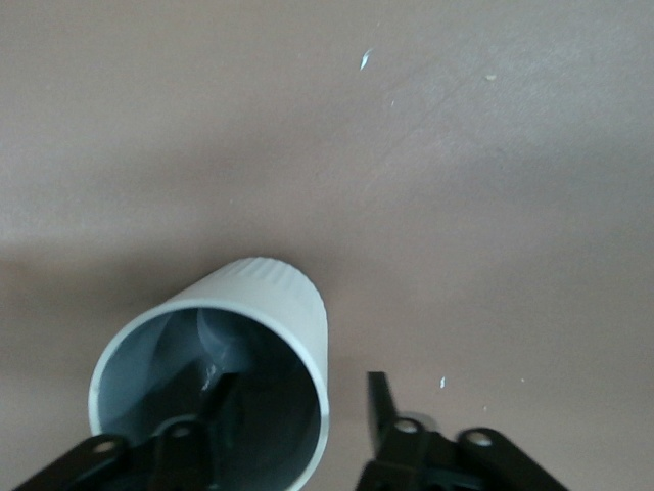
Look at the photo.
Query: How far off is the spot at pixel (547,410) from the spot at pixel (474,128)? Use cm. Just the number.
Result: 16.8
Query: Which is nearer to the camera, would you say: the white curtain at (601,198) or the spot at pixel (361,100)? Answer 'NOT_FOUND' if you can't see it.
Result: NOT_FOUND
